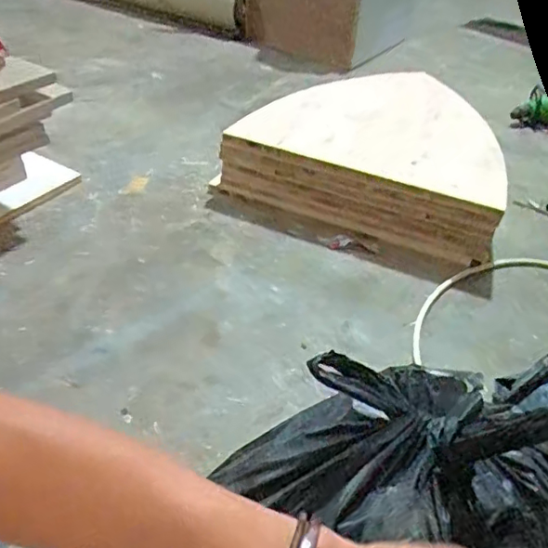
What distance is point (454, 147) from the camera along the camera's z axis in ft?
3.352

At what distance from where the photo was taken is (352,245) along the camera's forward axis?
101.8 cm

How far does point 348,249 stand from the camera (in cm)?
101.9

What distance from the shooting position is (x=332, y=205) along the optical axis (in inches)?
40.59

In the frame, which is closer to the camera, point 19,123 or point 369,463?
point 369,463

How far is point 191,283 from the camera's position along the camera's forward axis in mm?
941

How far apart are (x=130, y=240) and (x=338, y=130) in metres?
0.448

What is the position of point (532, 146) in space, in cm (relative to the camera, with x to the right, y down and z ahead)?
(65.2, -32.2, 139.2)

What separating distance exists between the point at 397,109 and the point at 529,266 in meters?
0.423

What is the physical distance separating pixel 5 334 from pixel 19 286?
0.093m

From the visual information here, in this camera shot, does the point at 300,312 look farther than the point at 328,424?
Yes

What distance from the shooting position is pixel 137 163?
4.550 ft

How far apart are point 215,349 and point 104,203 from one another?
458 millimetres

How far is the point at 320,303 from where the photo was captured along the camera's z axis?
0.914 m

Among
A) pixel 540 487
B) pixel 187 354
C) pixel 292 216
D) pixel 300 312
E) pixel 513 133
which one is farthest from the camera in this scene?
pixel 513 133

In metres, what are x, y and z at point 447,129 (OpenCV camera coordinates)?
(0.340, -0.284, 1.085)

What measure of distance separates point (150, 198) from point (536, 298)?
0.754 m

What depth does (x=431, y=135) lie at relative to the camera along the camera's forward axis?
105.3 centimetres

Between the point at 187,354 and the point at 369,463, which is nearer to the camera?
the point at 369,463

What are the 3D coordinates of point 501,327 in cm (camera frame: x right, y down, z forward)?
(36.0, 8.5, 87.6)

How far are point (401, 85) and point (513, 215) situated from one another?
1.321ft

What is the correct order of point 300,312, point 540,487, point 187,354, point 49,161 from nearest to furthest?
point 540,487 < point 187,354 < point 300,312 < point 49,161

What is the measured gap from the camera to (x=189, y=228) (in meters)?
1.045
